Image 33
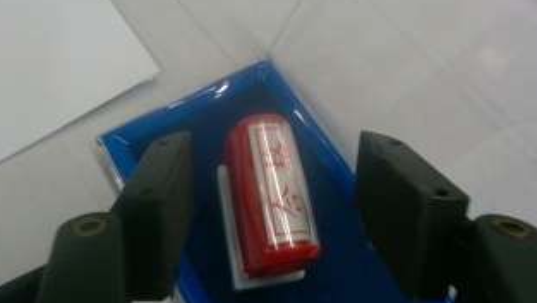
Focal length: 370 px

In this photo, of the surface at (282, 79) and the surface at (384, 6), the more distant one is the surface at (384, 6).
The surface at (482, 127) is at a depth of 194mm.
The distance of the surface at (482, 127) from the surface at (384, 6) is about 88mm.
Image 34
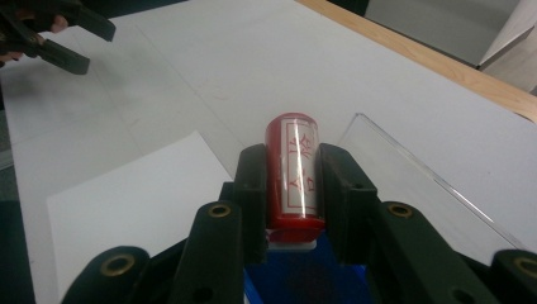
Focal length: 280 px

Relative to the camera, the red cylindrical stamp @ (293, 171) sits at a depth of 89mm.
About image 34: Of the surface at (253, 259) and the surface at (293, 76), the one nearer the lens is the surface at (253, 259).
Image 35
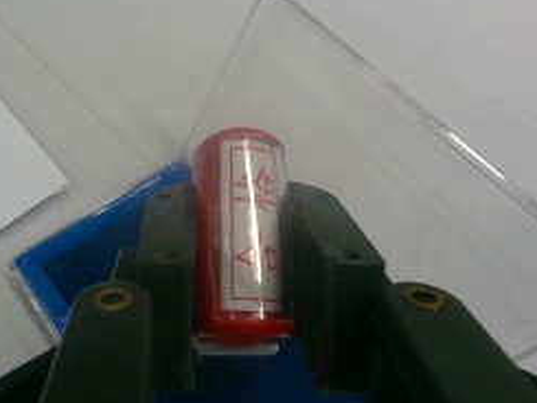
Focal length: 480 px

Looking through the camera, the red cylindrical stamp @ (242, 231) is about 90mm away.
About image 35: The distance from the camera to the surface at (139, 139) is 229mm.
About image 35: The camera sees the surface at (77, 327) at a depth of 61mm.
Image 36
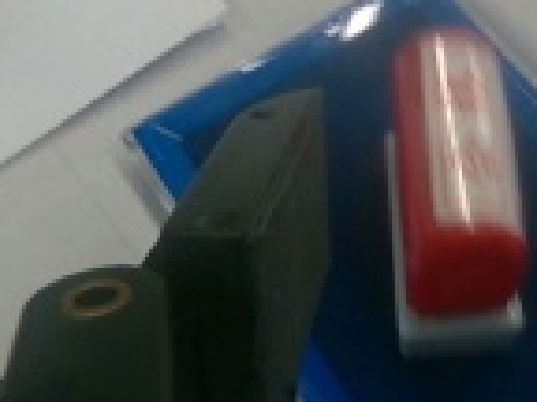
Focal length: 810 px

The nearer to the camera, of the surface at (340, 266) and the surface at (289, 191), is the surface at (289, 191).
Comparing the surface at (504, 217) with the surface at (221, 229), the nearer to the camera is the surface at (221, 229).
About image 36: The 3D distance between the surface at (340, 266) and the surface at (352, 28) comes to 61mm.
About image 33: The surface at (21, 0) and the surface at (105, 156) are 107mm apart.
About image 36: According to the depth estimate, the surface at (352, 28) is 197mm from the camera.
